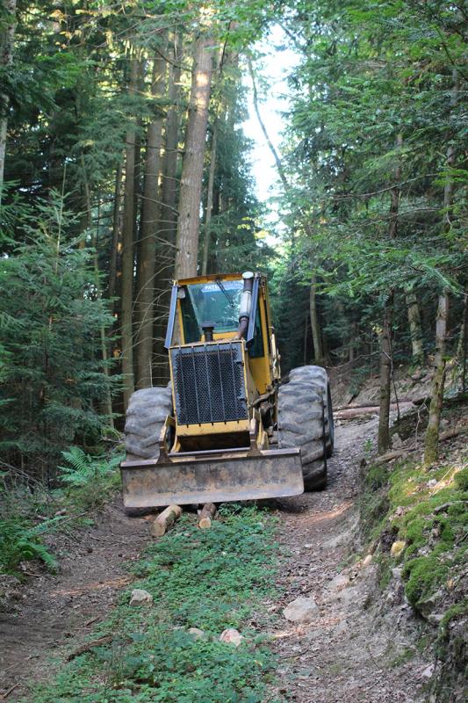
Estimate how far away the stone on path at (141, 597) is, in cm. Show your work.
Endpoints: (129, 597), (152, 597)
Physical size ≈ 19.7 cm
Apparent size = 152 − 129 = 23 px
Focal length ≈ 690 px
Depth = focal length × physical size / apparent size = 690 × 19.7 / 23 = 591.0 cm
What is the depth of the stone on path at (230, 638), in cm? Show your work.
Endpoints: (221, 632), (242, 640)
Physical size ≈ 16.1 cm
Apparent size = √((242 − 221)² + (640 − 632)²) = 22 px
Depth = focal length × physical size / apparent size = 690 × 16.1 / 22 = 505.0 cm
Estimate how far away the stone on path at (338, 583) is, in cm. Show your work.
Endpoints: (331, 590), (347, 574)
Physical size ≈ 18.9 cm
Apparent size = √((347 − 331)² + (590 − 574)²) = 23 px
Depth = focal length × physical size / apparent size = 690 × 18.9 / 23 = 567.0 cm
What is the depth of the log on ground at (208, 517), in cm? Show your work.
Endpoints: (210, 503), (202, 528)
Physical size ≈ 32.5 cm
Apparent size = √((210 − 202)² + (528 − 503)²) = 26 px
Depth = focal length × physical size / apparent size = 690 × 32.5 / 26 = 862.5 cm
